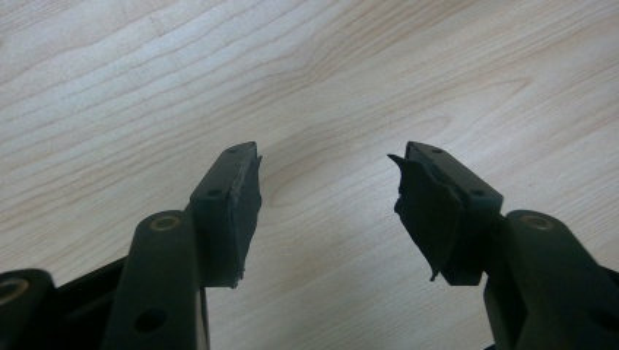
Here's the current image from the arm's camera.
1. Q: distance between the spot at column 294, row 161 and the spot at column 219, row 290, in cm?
7.9 cm.
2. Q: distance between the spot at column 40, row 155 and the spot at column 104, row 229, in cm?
4.8 cm.
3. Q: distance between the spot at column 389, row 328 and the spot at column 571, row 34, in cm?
18.9 cm.
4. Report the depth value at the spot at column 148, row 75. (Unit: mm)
157 mm.
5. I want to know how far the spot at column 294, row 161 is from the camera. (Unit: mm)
165 mm.
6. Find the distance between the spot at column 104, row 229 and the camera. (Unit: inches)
6.3 in.
